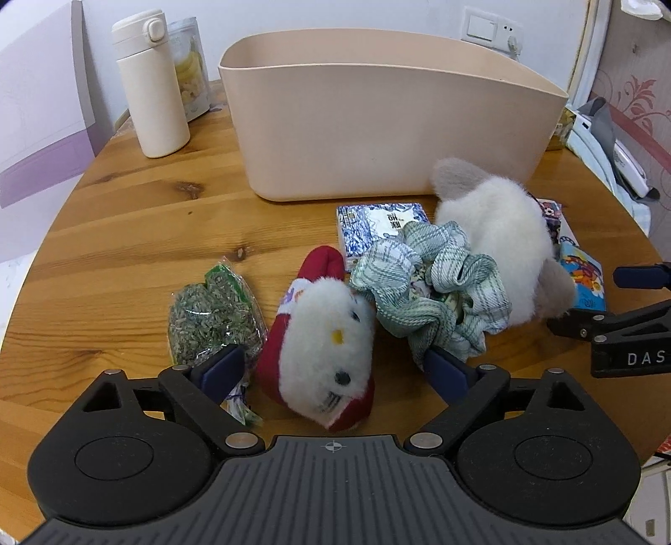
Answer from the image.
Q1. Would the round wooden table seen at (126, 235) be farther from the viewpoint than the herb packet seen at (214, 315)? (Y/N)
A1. Y

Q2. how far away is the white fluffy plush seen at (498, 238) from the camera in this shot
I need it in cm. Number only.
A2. 15.4

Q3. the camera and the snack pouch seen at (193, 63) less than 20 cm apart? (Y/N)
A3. N

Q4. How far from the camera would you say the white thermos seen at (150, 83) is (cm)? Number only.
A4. 24.2

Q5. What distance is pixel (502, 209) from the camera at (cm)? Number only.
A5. 15.6

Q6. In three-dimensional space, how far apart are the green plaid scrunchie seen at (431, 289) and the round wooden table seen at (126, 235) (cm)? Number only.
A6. 25.2

